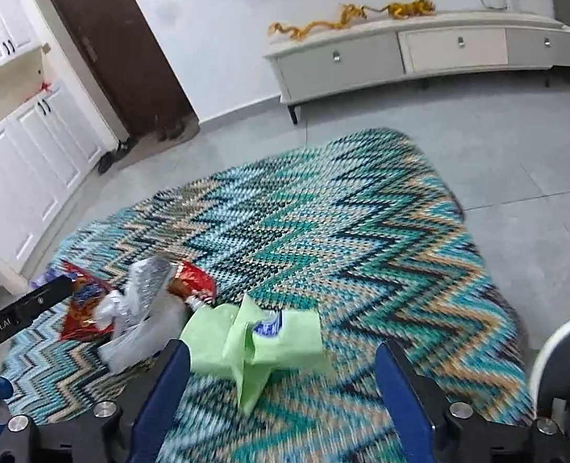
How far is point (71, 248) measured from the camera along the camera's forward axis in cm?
46.0

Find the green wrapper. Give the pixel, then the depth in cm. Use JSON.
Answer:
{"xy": [260, 339], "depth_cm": 17.3}

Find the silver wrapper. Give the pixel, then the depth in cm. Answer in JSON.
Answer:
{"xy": [139, 314], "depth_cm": 20.6}

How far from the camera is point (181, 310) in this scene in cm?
23.4

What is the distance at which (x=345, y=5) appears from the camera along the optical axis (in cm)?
133.4

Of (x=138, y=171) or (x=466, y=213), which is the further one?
(x=138, y=171)

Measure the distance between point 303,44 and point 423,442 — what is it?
158.9 cm

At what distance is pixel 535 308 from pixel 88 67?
3274 millimetres

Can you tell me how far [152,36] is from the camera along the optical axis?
203.8 centimetres

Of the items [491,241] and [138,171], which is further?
[138,171]

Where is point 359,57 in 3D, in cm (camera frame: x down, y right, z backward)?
(-84.8, 35.5, -136.1)

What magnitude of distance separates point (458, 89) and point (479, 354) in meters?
1.728

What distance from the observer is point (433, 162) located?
1054 mm

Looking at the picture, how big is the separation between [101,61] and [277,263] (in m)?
2.910

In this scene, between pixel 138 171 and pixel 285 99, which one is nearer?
pixel 285 99

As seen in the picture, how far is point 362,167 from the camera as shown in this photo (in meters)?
0.327

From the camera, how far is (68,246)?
470 mm

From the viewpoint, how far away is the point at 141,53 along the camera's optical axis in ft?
7.032

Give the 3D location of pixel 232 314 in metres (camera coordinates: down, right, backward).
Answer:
(0.054, -0.034, -0.203)
